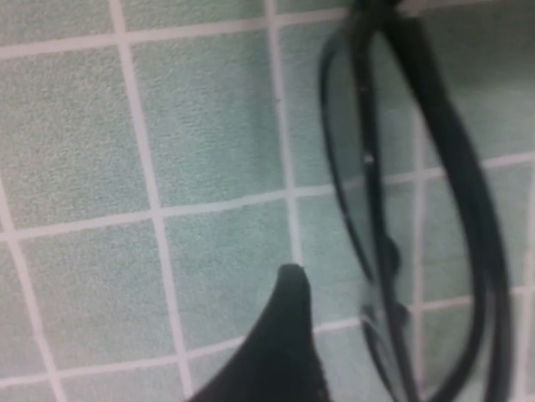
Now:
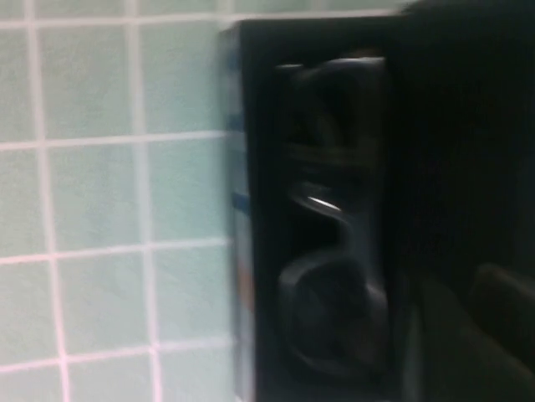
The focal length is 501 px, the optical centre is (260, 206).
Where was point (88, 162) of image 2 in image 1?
out of view
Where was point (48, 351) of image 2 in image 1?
out of view
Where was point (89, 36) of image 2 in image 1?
out of view
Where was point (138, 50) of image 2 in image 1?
out of view
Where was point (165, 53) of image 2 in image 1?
out of view
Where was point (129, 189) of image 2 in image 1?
out of view
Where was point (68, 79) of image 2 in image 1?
out of view
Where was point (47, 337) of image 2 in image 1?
out of view
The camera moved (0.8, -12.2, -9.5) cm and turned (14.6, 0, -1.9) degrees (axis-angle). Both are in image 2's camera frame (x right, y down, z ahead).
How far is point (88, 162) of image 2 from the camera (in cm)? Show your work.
Match in image 1: out of view, so can't triangulate
Estimated depth ~ 21.3 cm
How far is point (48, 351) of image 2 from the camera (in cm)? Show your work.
Match in image 1: out of view, so can't triangulate
Estimated depth ~ 22.1 cm
